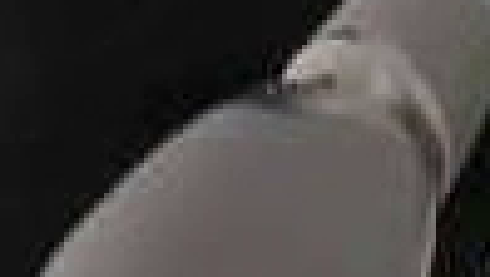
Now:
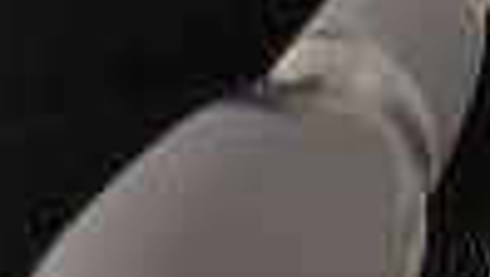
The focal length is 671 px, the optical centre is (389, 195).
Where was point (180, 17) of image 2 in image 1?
[182, 65]
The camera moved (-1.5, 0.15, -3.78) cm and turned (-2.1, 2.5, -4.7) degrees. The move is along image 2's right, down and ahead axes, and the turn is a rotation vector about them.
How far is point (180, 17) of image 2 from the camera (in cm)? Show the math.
Match in image 1: (182, 65)
Lens distortion: too large to triangulate
Depth ≈ 99.3 cm
